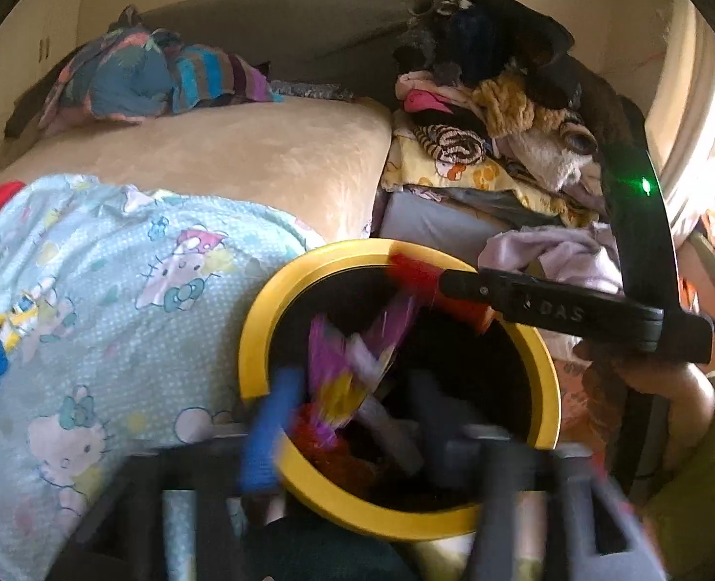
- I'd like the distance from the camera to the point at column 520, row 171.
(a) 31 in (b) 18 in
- a
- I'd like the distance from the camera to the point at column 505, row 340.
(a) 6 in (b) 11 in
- b
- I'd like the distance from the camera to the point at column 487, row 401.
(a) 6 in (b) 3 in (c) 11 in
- c
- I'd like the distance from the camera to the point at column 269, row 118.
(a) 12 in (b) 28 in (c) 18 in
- b
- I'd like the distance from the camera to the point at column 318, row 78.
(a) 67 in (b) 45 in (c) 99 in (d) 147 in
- b
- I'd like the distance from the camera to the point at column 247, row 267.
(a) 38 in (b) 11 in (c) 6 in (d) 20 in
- b
